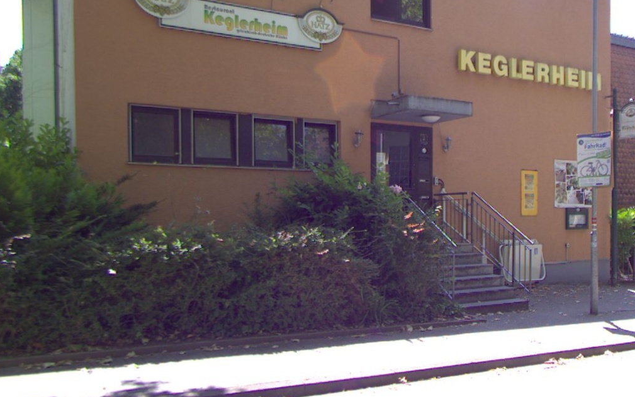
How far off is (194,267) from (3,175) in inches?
88.1

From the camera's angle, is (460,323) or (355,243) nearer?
(460,323)

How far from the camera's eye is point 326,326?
26.0 feet

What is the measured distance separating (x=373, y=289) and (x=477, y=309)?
5.77ft

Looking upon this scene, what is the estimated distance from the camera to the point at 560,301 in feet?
36.2

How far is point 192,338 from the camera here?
7.17 m

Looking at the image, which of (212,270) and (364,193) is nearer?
(212,270)

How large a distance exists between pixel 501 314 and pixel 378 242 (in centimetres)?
228

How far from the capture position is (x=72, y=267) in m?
7.42

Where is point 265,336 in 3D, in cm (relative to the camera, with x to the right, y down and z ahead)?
(-62, 159, 744)

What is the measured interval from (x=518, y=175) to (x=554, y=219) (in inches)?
60.8

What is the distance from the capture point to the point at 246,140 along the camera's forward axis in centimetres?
1106

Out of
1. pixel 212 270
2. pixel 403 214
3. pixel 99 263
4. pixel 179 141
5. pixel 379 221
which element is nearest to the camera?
pixel 99 263

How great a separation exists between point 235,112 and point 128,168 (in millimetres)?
2031

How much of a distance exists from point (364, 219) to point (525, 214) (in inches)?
221

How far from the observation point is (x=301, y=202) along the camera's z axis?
10.2 metres

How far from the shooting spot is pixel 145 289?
7.06m

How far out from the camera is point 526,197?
13886mm

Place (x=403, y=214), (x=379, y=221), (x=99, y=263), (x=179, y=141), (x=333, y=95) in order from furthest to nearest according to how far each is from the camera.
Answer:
(x=333, y=95)
(x=179, y=141)
(x=379, y=221)
(x=403, y=214)
(x=99, y=263)

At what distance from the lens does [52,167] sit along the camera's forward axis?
9501mm

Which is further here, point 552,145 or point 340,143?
point 552,145

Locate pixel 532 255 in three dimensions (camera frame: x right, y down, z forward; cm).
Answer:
(483, 123, 1349)

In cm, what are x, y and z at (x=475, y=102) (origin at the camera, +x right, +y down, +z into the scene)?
(343, -199, 1328)
